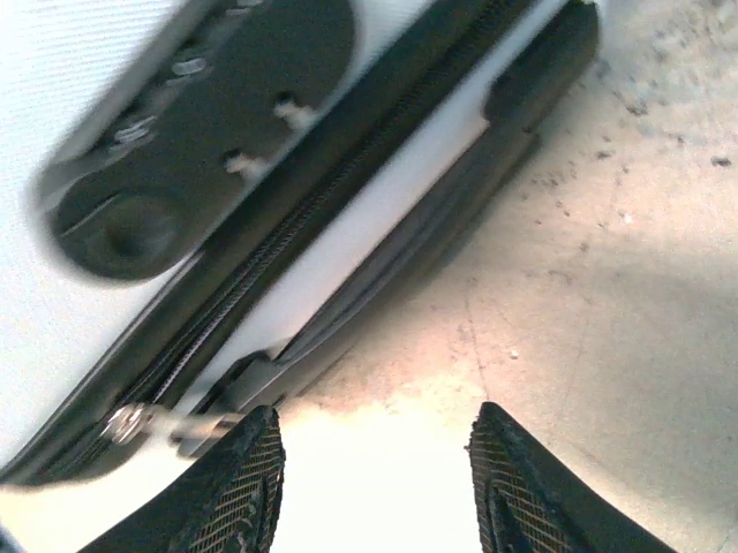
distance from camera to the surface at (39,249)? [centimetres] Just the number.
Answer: 10.2
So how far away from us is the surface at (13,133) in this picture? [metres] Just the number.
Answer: 0.088
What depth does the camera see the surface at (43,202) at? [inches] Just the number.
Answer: 3.6
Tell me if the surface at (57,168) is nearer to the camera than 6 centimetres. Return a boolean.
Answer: false
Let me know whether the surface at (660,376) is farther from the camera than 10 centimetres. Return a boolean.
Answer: true
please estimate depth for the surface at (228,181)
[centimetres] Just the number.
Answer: 10.6
